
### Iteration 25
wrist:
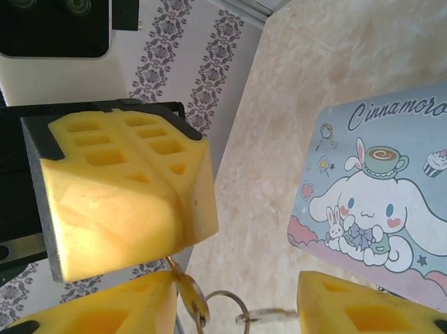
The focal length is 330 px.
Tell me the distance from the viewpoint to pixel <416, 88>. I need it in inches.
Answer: Around 8.1 inches.
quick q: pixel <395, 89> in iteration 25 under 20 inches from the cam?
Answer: Yes.

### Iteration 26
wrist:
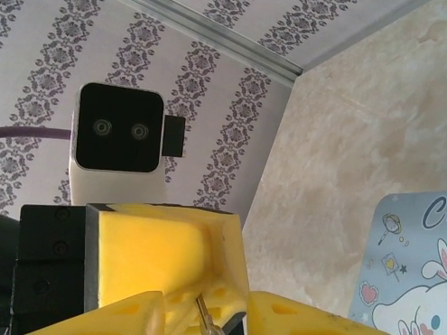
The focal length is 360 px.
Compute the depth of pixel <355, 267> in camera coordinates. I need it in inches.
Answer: Around 15.6 inches.

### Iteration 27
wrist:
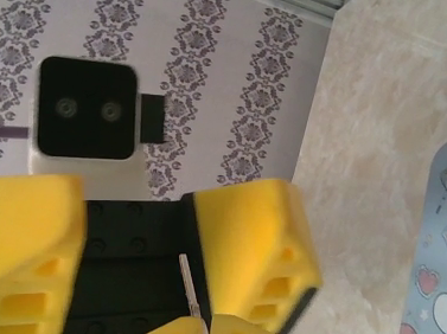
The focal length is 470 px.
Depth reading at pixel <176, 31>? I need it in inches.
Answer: Around 30.2 inches.
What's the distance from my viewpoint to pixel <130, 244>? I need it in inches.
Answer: Around 7.0 inches.
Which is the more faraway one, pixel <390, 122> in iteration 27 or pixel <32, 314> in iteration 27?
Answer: Pixel <390, 122> in iteration 27.
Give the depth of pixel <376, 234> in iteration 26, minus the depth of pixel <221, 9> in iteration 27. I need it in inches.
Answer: -19.7 inches.

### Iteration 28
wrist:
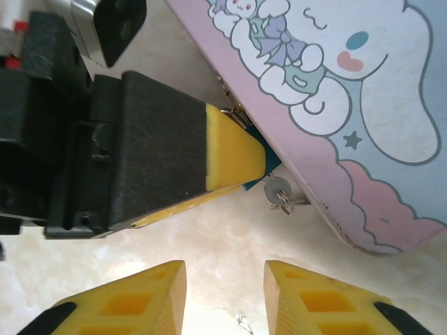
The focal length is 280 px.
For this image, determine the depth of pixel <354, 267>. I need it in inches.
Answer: Around 6.0 inches.
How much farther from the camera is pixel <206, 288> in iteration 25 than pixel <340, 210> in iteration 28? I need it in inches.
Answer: 20.3 inches.
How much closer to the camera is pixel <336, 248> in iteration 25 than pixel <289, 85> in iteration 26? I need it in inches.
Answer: 23.5 inches.
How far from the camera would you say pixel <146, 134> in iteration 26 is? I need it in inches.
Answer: Around 7.0 inches.
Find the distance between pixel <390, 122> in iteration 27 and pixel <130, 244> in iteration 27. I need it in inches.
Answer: Around 15.0 inches.
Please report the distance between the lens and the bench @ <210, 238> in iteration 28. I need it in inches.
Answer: Around 6.9 inches.
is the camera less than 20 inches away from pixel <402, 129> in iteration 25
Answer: Yes.
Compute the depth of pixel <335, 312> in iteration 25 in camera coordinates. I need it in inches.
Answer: Around 2.6 inches.
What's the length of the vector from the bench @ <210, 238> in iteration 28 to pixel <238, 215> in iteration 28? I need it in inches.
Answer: Around 0.9 inches.
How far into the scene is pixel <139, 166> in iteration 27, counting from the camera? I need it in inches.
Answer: Around 7.8 inches.
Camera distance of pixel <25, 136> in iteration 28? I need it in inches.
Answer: Around 2.8 inches.
